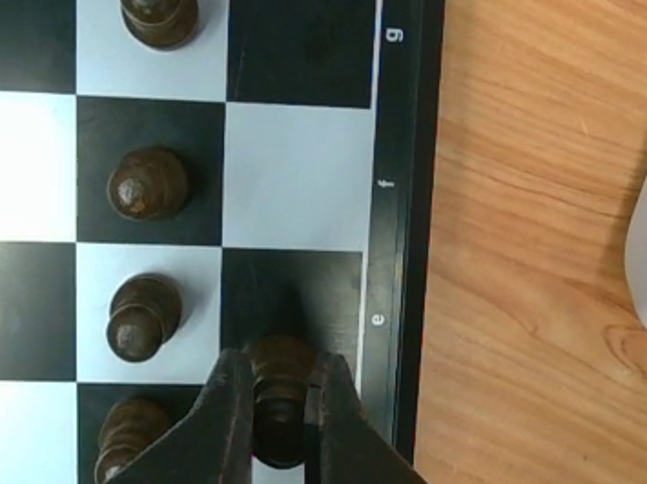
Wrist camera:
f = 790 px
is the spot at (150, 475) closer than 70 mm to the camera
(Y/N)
N
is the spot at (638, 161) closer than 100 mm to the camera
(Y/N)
N
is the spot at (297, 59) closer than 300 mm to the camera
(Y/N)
Y
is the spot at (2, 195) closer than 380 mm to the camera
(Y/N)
Y
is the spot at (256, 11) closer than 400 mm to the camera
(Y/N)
Y
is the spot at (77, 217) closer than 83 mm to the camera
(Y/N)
N
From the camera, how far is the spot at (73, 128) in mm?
roughly 167 mm
